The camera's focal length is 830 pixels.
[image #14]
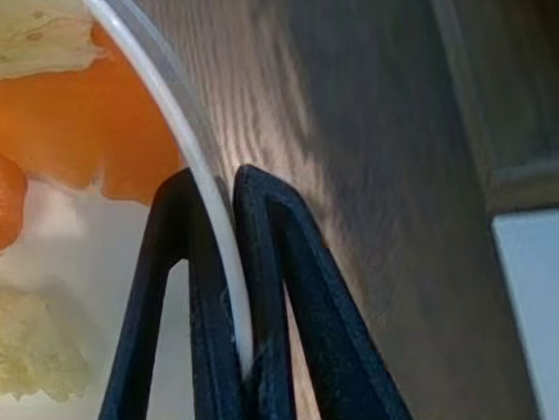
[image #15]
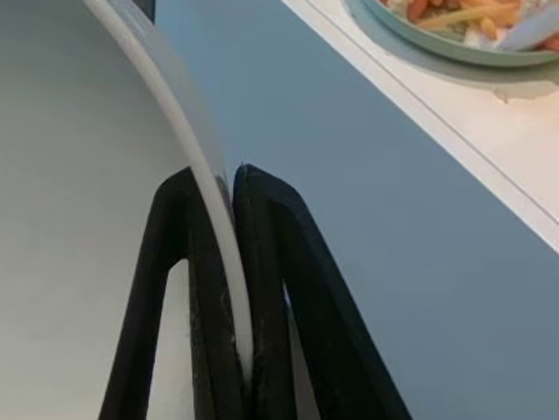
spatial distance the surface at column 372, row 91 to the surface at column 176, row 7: 27.6 centimeters
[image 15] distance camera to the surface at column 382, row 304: 71.1 centimeters
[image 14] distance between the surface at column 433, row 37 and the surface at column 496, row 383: 23.7 centimeters
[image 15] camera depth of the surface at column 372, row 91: 62.1 centimeters
